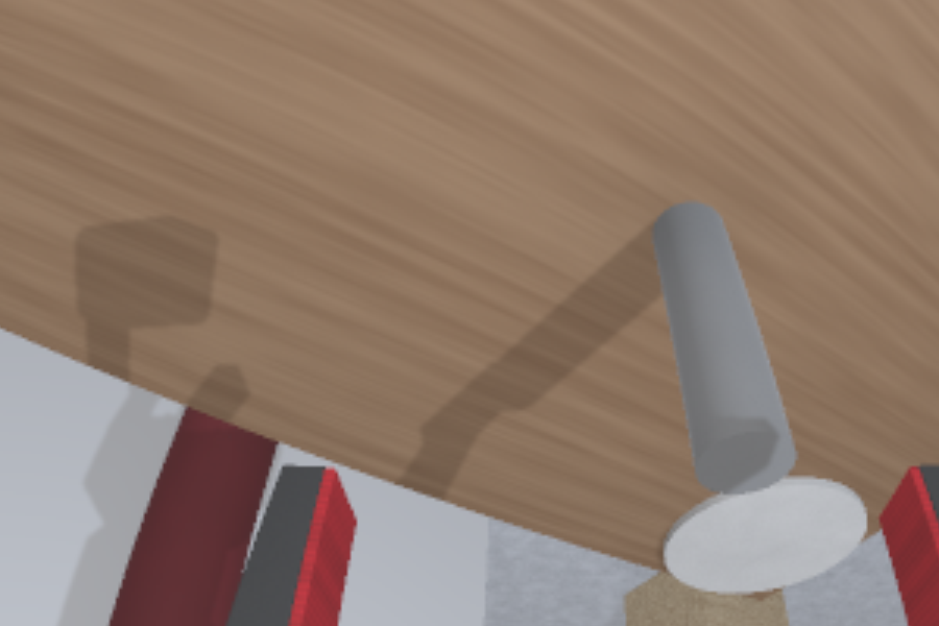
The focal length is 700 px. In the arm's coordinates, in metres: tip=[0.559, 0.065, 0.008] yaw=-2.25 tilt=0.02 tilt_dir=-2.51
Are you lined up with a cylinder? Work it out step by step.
Cylinder: at (721, 355)
Going straight down, the gripper lands at: (593, 147)
Offset right in the picture ≈ 0.025 m
Offset up in the picture ≈ -0.016 m
Picture right, in the arm's axes = (cos(yaw), sin(yaw)) = (cos(-2.25), sin(-2.25)) = (-0.628, -0.778)
Picture up, in the arm's axes = (-sin(yaw), cos(yaw)) = (0.778, -0.628)
Move = offset right × picture right + offset up × picture up = 0.025 × (-0.628, -0.778) + (-0.016) × (0.778, -0.628) = (-0.028, -0.009) m
New position = tip + move = (0.559, 0.065) + (-0.028, -0.009) = (0.531, 0.056) m
Distance to move = √((-0.028)² + (-0.009)²) = 0.029 m
Lined up (within 0.02 m)? 0.029 ≥ 0.02, so no
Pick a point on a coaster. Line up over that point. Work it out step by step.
Coaster: at (765, 536)
Going straight down, the gripper lands at: (593, 147)
Offset right in the picture ≈ 0.085 m
Offset up in the picture ≈ -0.182 m
Picture right, in the arm's axes = (cos(yaw), sin(yaw)) = (cos(-2.25), sin(-2.25)) = (-0.628, -0.778)
Picture up, in the arm's axes = (-sin(yaw), cos(yaw)) = (0.778, -0.628)
Move = offset right × picture right + offset up × picture up = 0.085 × (-0.628, -0.778) + (-0.182) × (0.778, -0.628) = (-0.195, 0.048) m
New position = tip + move = (0.559, 0.065) + (-0.195, 0.048) = (0.364, 0.113) m
Distance to move = √((-0.195)² + 0.048²) = 0.201 m
Lined up before moving (within 0.02 m)? 0.201 ≥ 0.02, so no
